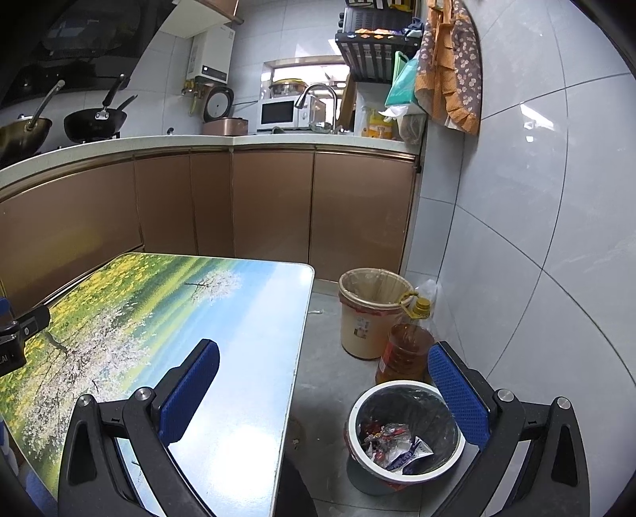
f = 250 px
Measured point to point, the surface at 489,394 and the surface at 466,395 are 0.9 centimeters apart.
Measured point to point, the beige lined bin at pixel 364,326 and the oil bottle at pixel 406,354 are 19.5 centimeters apart.
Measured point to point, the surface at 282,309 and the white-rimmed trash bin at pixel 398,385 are 31.7 centimeters apart.
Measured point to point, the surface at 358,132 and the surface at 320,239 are 79.6 centimeters apart.
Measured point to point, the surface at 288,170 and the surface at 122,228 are 77.4 centimeters apart.
